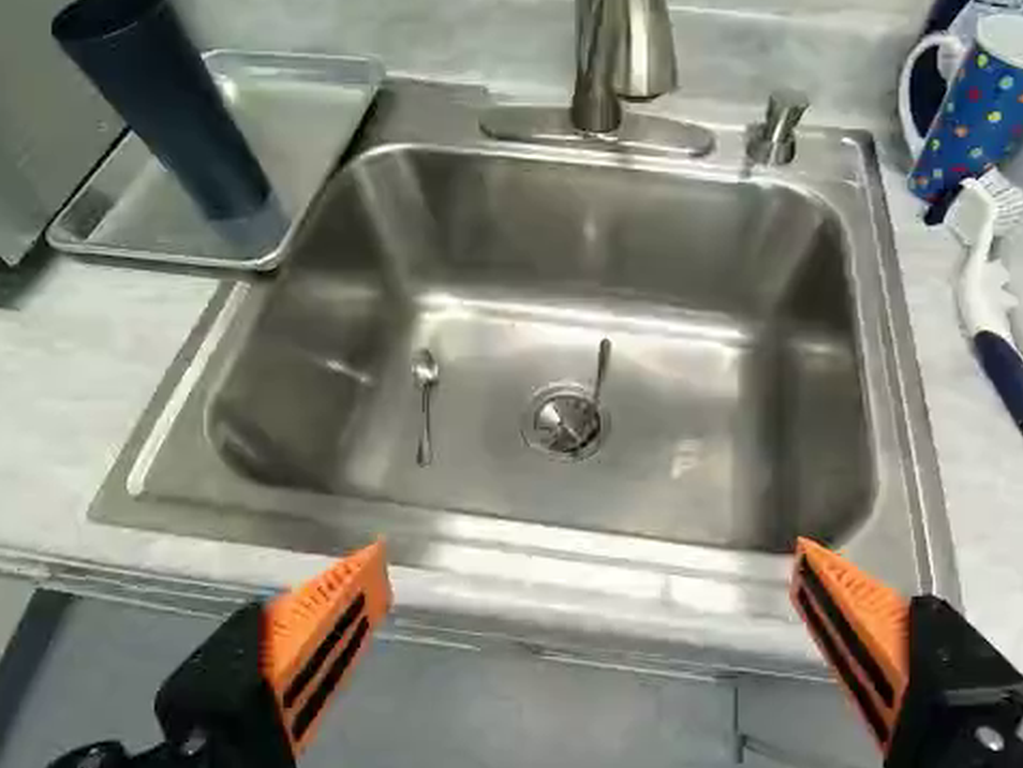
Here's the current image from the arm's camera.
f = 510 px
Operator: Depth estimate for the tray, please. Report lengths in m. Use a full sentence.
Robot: By my estimate, the tray is 0.587 meters from the camera.
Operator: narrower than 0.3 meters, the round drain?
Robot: yes
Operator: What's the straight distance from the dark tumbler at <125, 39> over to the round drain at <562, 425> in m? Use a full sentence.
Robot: The real-world distance between the dark tumbler at <125, 39> and the round drain at <562, 425> is approximately 0.503 meters.
